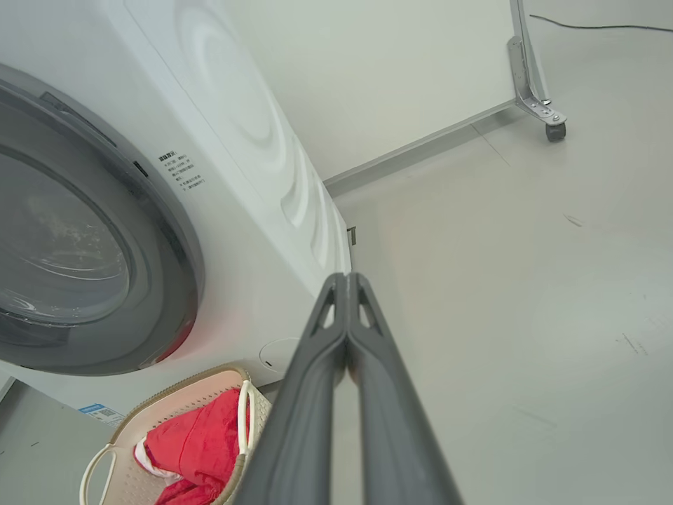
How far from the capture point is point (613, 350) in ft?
1.486

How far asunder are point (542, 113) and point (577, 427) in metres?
0.755

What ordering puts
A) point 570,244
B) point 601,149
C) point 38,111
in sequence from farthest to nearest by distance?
point 601,149 → point 570,244 → point 38,111

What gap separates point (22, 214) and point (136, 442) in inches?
16.30

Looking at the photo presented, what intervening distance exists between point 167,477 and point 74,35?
64.8 centimetres

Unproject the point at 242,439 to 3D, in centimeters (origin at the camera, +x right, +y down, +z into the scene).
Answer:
(-12.5, 24.7, 43.5)

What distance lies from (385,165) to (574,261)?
63.2 centimetres

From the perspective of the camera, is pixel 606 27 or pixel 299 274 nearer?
pixel 299 274

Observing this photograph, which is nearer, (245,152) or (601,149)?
(245,152)

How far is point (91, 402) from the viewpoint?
25.68 inches

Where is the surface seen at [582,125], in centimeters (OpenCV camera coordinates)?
(59.9, -30.9, 85.2)

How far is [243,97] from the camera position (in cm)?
56.9

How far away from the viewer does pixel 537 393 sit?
18.00 inches

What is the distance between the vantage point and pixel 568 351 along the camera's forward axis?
479mm

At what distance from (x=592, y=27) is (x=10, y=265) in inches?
65.42

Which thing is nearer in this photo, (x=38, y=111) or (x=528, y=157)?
(x=38, y=111)

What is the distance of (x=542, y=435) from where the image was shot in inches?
16.40

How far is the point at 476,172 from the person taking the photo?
91.6 cm

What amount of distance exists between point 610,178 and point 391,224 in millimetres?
468

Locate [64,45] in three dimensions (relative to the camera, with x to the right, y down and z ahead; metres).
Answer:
(-0.253, -0.193, 0.319)

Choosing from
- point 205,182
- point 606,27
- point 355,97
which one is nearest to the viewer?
point 205,182

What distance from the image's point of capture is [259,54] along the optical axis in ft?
2.854

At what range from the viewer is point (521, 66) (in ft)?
2.941
